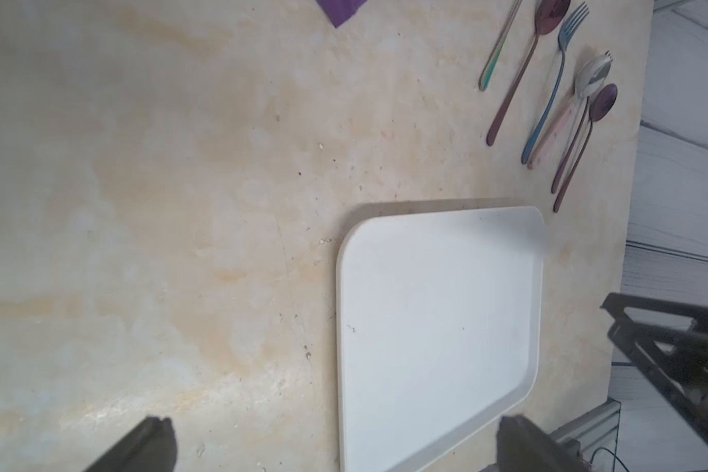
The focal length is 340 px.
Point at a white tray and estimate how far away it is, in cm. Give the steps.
Pixel: (437, 275)
Endpoints: (438, 212), (445, 453)
Size in pixels = √((445 − 438)² + (453 − 212)²) = 241 px
Real size ≈ 22.7 cm
Distance from the camera = focal length × real size / size in pixels = 340 × 22.7 / 241 = 32.0 cm
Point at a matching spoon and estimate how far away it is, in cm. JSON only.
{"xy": [591, 76], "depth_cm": 46.1}
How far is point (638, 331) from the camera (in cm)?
27.4
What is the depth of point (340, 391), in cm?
26.3
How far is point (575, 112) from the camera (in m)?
0.472
